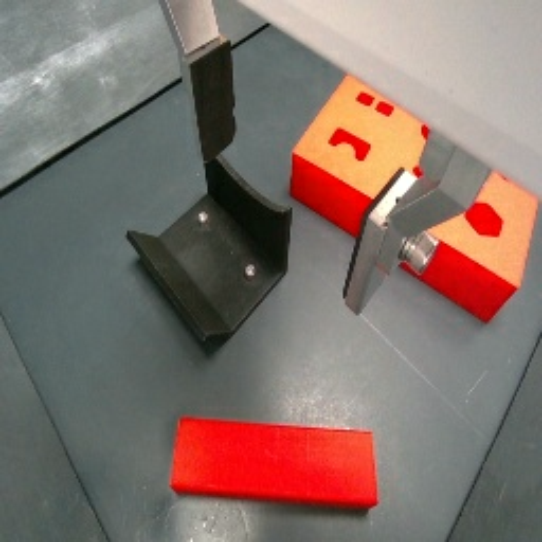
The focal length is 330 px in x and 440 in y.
which is nearer, point column 409, row 439 or the fixture at column 212, row 259
Point column 409, row 439

which is nearer, point column 200, row 60 or point column 293, row 164
Point column 200, row 60

which is nearer, point column 77, row 341 or point column 354, row 134
Point column 77, row 341

which is nearer, point column 102, row 77 or point column 530, row 272
Point column 530, row 272

How far is the fixture at column 212, row 259 away from point column 293, row 164?
11.7 cm

I want to know how far point column 530, row 272 is from point column 77, row 341.
46.3 cm

